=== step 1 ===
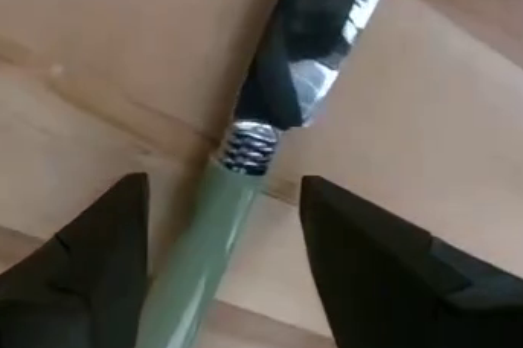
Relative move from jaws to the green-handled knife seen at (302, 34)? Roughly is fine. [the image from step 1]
Right: 1 cm; up: 4 cm; back: 1 cm
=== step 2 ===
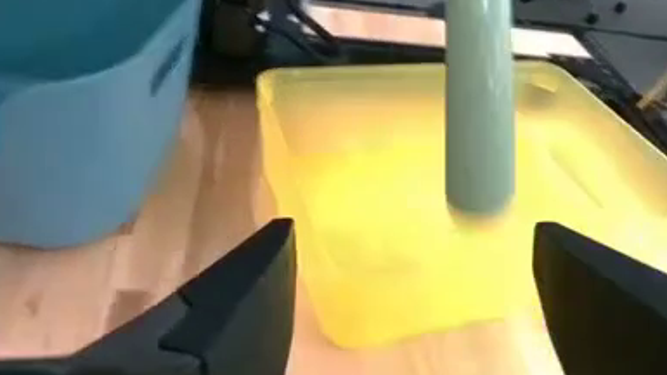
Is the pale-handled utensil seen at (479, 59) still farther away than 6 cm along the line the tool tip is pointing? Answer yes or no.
No
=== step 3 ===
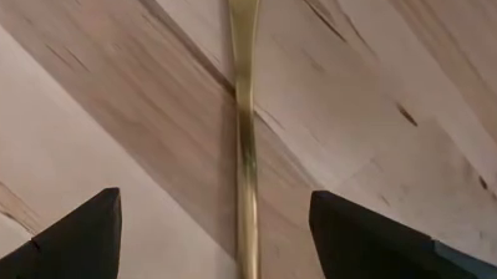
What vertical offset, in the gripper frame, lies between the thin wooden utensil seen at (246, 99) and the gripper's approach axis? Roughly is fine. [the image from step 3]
Up: 2 cm
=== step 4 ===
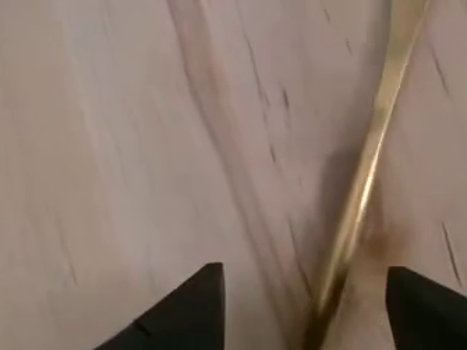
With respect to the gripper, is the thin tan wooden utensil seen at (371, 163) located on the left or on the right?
Right
